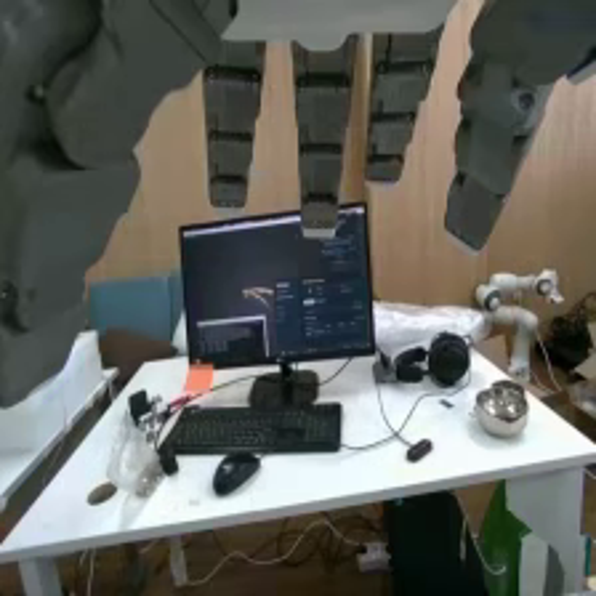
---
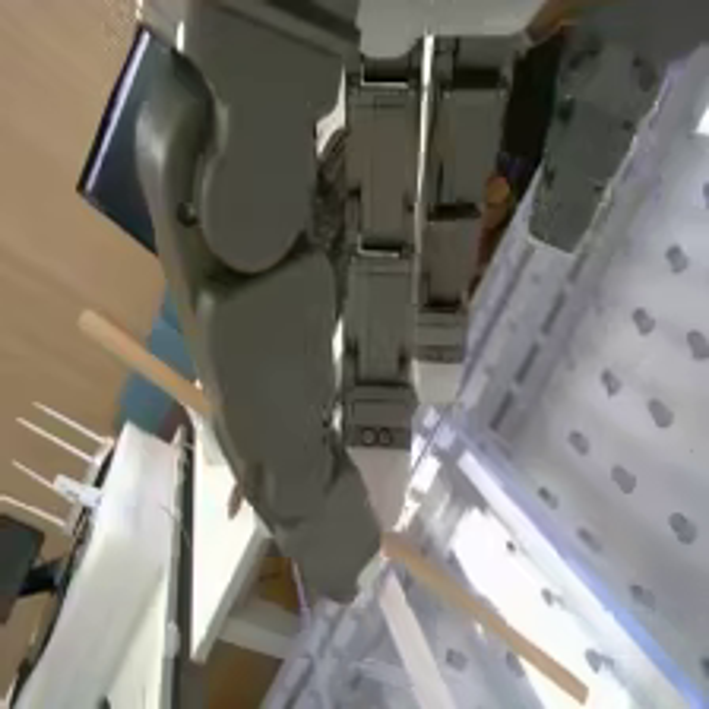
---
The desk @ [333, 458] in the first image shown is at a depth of 0.81 m.
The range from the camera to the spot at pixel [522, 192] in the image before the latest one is 2.96 m.
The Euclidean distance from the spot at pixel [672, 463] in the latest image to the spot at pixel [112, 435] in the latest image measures 3.04 m.
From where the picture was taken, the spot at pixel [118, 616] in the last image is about 0.89 m away.
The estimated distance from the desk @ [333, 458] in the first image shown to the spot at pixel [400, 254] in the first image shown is 2.19 m.
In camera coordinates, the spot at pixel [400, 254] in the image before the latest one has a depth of 2.82 m.
